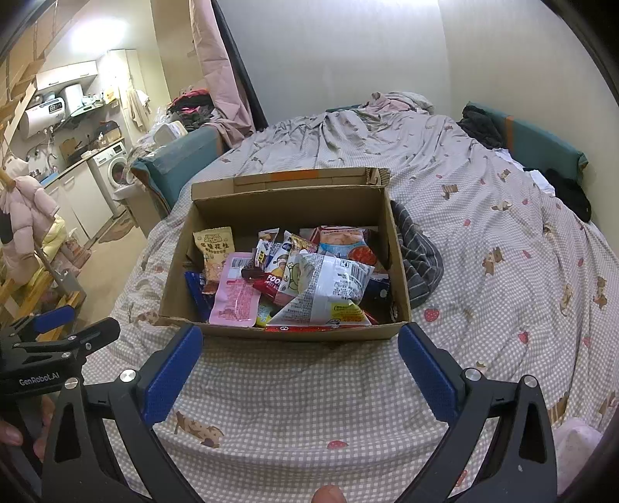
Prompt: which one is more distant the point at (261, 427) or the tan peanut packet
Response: the tan peanut packet

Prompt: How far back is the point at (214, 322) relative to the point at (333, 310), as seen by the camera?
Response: 4.7 cm

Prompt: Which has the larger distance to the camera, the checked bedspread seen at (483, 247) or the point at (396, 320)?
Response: the checked bedspread seen at (483, 247)

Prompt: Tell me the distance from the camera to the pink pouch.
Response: 27.6 cm

